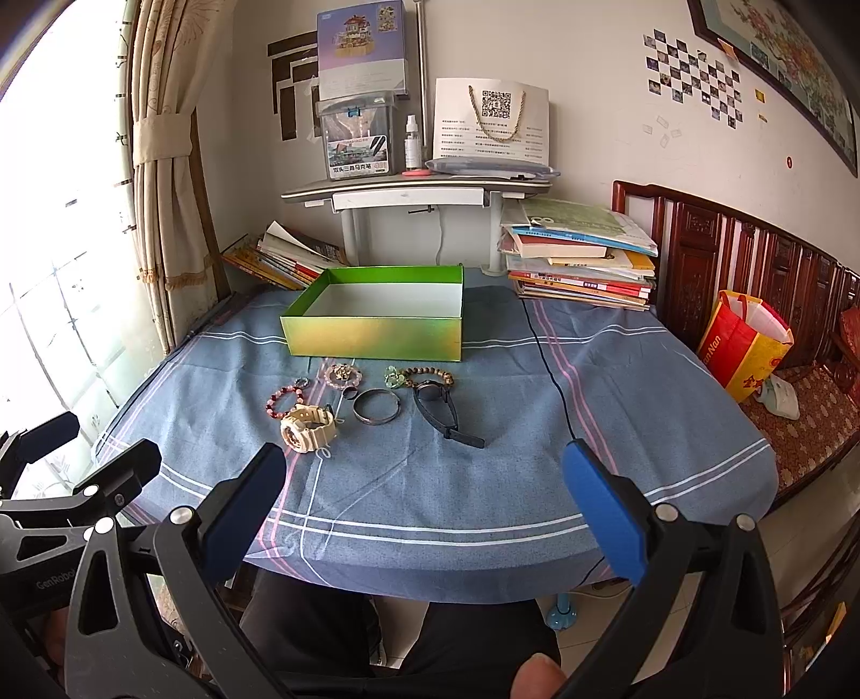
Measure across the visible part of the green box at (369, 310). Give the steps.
Real size: about 29.8 cm
Edges: (288, 308), (461, 313)
Size in pixels = sqrt((461 - 288)^2 + (313 - 308)^2) = 173 px
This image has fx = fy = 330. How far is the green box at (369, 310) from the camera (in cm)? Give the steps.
Depth = focal length * real size / size in pixels = 330 * 29.8 / 173 = 56.8 cm
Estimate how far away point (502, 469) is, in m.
0.324
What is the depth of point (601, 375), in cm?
43.3
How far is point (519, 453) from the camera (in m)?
0.338
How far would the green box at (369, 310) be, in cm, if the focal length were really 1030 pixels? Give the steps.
Depth = focal length * real size / size in pixels = 1030 * 29.8 / 173 = 177.4 cm
